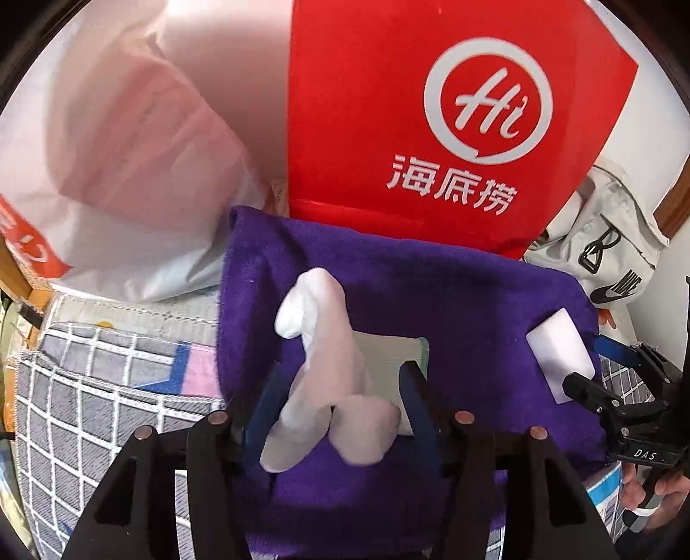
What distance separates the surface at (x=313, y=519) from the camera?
0.120 metres
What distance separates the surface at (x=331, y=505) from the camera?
0.126 metres
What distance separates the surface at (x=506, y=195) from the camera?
0.154 metres
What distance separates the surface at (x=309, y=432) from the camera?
0.100 metres
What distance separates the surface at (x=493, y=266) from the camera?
0.204 metres
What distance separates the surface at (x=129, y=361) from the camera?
0.148 metres
